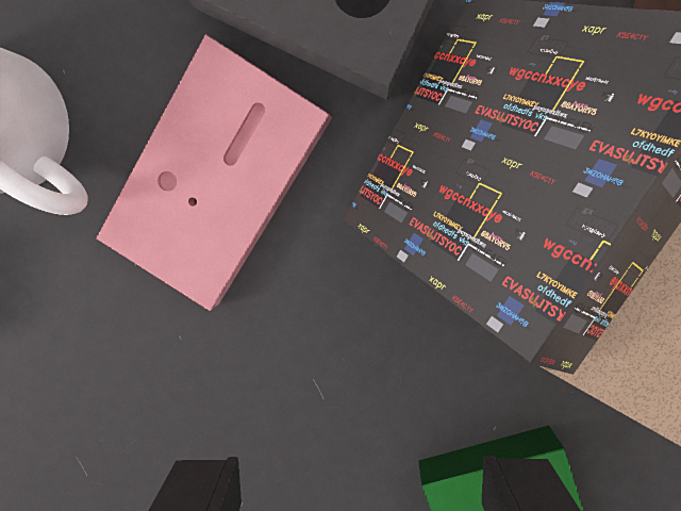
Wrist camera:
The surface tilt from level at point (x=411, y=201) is 49 degrees.
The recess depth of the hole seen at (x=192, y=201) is 8mm.
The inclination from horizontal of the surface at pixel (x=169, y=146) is 0 degrees.
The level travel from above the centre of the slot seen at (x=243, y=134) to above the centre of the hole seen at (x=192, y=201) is 44mm.
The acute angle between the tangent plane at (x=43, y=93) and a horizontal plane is 88 degrees.
